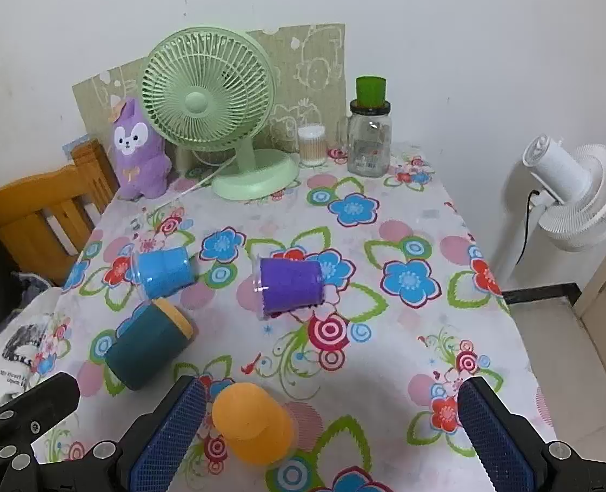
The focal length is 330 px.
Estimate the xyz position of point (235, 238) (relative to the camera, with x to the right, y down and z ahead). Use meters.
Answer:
(-0.112, -0.014, 0.547)

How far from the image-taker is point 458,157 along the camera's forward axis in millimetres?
769

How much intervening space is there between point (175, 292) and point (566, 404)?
1366mm

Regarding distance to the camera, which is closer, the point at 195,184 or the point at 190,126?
the point at 190,126

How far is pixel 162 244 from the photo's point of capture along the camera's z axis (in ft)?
1.851

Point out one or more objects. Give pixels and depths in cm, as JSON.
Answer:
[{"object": "white floor fan", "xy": [577, 195], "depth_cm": 57.1}]

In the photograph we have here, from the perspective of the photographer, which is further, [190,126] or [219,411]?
[190,126]

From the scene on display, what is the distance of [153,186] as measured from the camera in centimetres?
67.4

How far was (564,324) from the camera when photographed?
1.111 m

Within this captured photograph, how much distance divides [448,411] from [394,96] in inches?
24.99

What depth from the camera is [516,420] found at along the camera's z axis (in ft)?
0.232

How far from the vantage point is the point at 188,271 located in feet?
1.492

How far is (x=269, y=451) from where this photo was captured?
0.859 ft

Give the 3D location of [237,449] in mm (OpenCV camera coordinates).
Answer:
(-63, 179, 254)

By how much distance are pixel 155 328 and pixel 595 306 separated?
1.563 meters

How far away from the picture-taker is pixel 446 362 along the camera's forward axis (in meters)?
0.344

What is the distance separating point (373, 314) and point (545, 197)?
22.85 inches

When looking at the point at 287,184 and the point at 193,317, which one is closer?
the point at 193,317
